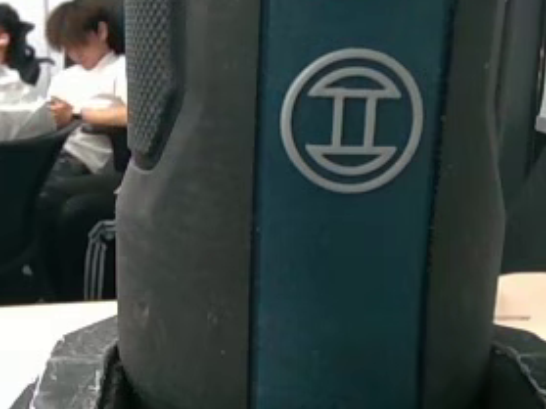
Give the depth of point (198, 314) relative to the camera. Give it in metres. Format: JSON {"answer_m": 0.066}
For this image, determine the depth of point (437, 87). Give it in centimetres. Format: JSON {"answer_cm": 6.3}
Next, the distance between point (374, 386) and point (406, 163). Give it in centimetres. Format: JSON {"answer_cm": 2.0}
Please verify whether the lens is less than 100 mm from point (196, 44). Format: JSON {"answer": true}
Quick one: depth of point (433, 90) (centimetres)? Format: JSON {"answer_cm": 6.3}
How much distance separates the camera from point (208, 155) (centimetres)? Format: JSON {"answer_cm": 6.4}
